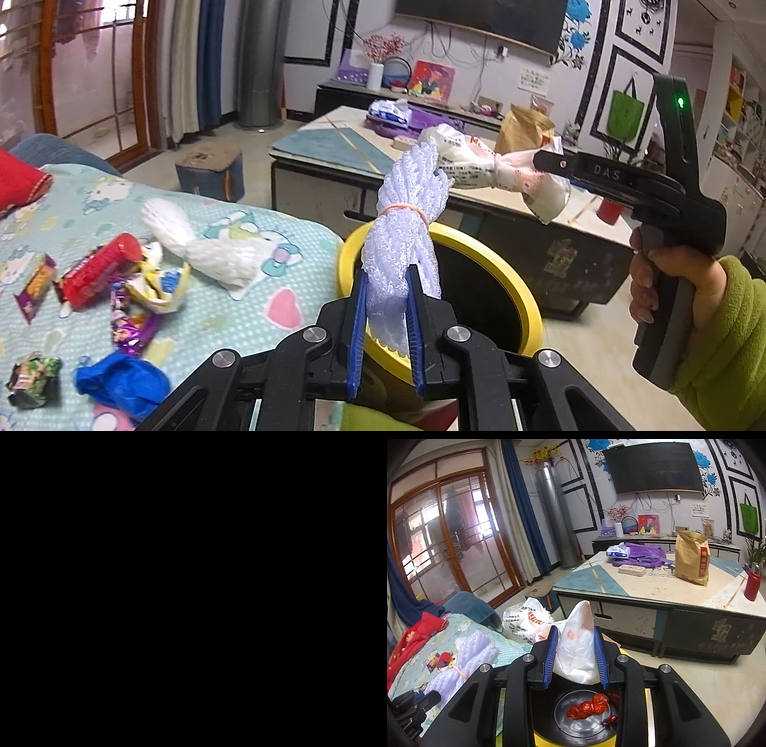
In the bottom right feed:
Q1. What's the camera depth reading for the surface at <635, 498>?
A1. Its depth is about 1.52 m.

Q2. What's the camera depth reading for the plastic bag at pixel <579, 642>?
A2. Its depth is about 0.11 m.

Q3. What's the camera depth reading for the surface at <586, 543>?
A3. Its depth is about 2.40 m.

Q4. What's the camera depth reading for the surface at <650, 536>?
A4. Its depth is about 1.48 m.

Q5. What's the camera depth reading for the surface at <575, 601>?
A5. Its depth is about 0.83 m.

